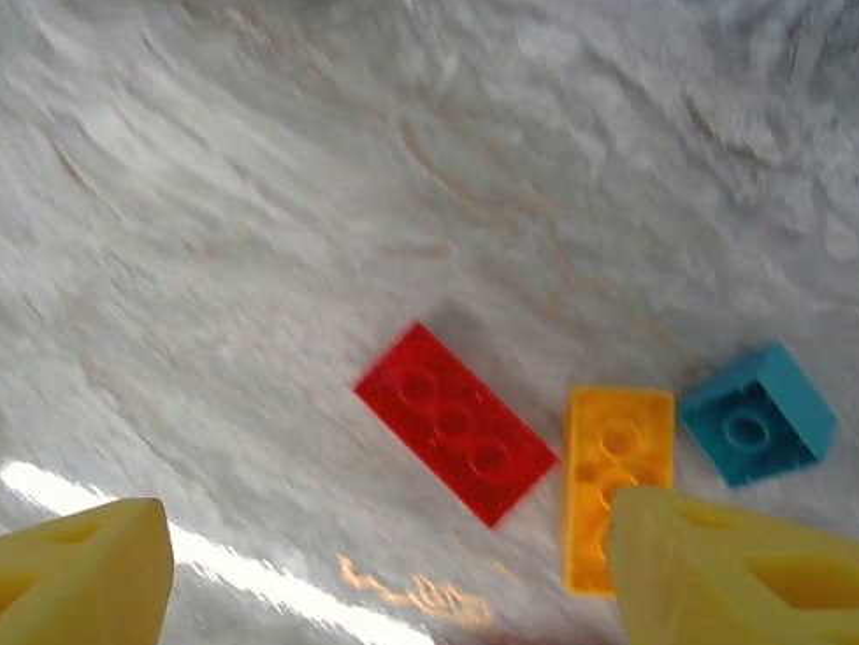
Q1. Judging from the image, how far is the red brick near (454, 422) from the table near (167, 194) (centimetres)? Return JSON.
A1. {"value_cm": 13.5}

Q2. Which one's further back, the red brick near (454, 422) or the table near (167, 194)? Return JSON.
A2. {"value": "table"}

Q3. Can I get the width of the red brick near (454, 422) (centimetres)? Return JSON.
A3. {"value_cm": 3.1}

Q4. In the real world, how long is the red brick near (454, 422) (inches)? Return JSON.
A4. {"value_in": 2.5}

